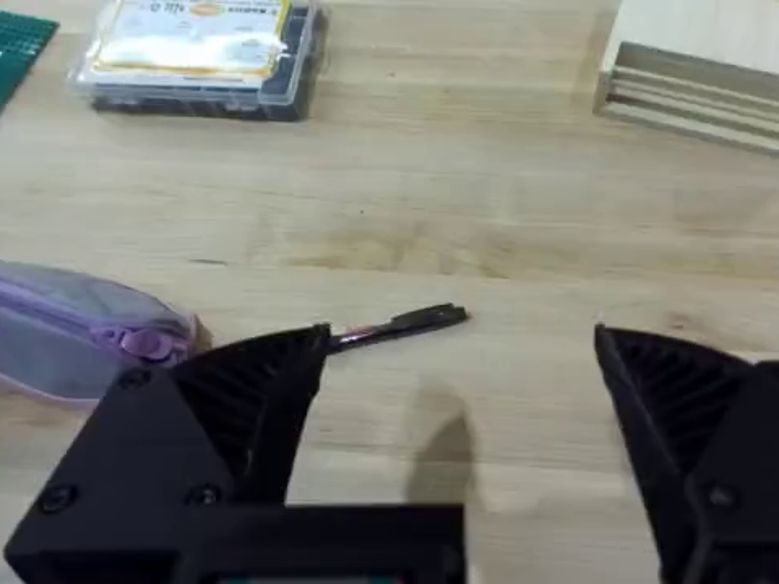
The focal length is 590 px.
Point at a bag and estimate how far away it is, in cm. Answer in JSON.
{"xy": [51, 330], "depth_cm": 36.7}
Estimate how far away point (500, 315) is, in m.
0.443
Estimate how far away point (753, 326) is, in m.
0.431
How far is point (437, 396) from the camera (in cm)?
42.2
